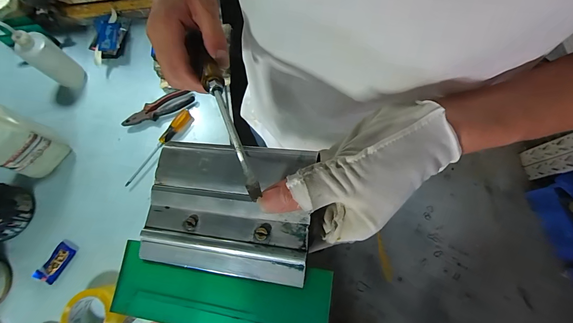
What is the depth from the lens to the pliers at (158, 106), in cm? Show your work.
Edge pixels: (121, 124), (193, 93)
Real span across the view ≈ 20.9 cm
Span in pixels = sqrt((193 - 121)^2 + (124 - 93)^2) = 78 px
Focal length ≈ 280 px
Depth = focal length * real span / span in pixels = 280 * 20.9 / 78 = 75.0 cm
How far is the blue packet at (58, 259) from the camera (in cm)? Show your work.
Edge pixels: (73, 243), (40, 280)
Real span across the view ≈ 11.8 cm
Span in pixels = sqrt((73 - 40)^2 + (280 - 243)^2) = 50 px
Depth = focal length * real span / span in pixels = 280 * 11.8 / 50 = 66.1 cm
